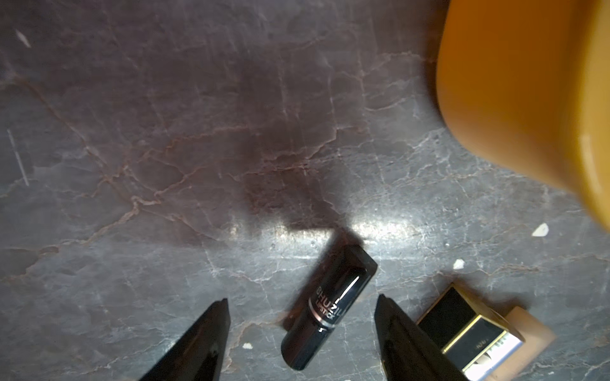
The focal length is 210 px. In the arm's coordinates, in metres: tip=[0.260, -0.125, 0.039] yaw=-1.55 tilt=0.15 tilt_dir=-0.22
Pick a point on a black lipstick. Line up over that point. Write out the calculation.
Black lipstick: pixel (352, 270)
Where the gripper would land: (300, 263)
Gap right in the picture ≈ 0.025 m
Gap up in the picture ≈ 0.008 m (measured in the arm's xy plane; from this camera angle, the point appears below the landing spot)
Picture right, in the arm's axes = (cos(yaw), sin(yaw)) = (cos(-1.55), sin(-1.55)) = (0.021, -1.000)
Picture up, in the arm's axes = (-sin(yaw), cos(yaw)) = (1.000, 0.021)
Move = gap right * picture right + gap up * picture up = 0.025 * (0.021, -1.000) + 0.008 * (1.000, 0.021) = (0.009, -0.025) m
Target = tip + move = (0.260, -0.125) + (0.009, -0.025) = (0.269, -0.150) m
Length of the move = sqrt(0.009^2 + (-0.025)^2) = 0.027 m
Lined up already (within 0.02 m)? 0.027 >= 0.02, so no
